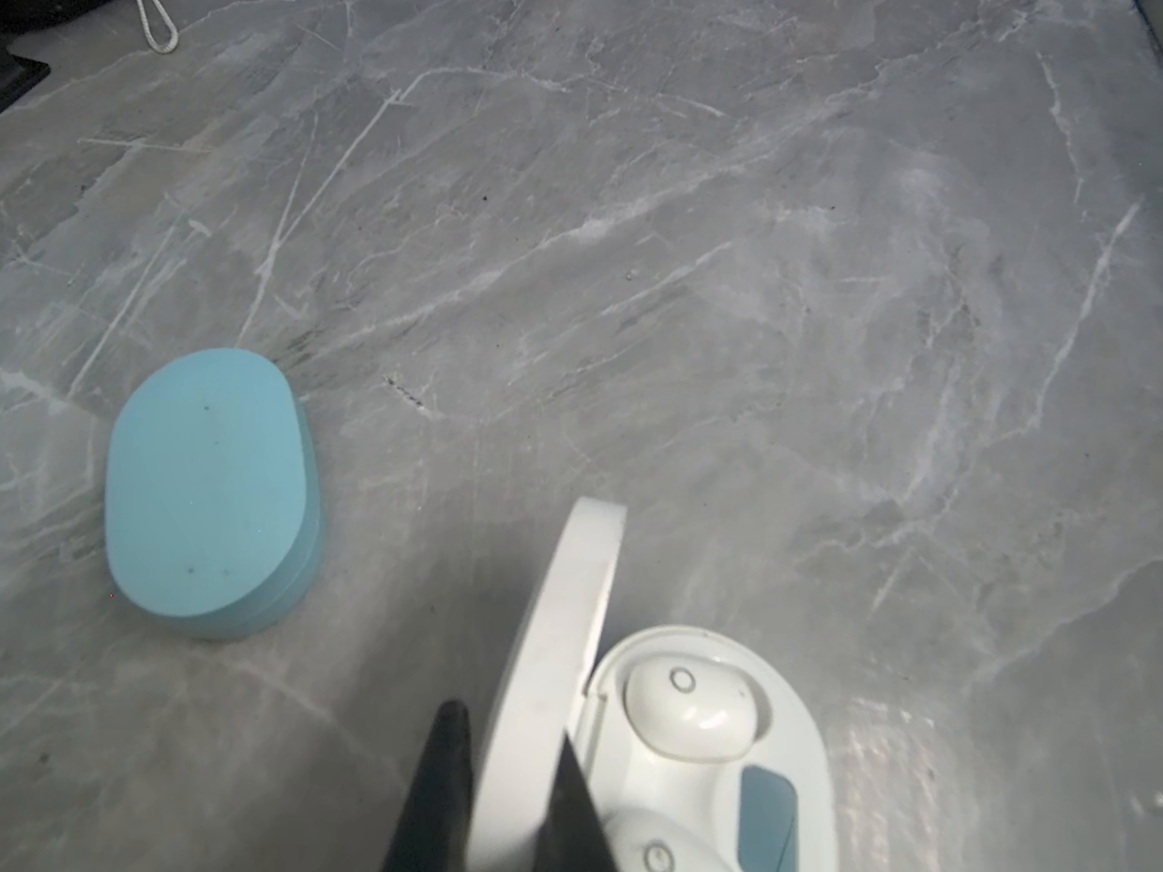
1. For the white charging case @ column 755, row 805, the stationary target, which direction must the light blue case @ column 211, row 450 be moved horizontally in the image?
Right
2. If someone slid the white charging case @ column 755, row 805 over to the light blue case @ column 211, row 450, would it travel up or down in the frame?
Up
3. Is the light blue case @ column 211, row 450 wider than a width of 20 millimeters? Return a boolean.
True
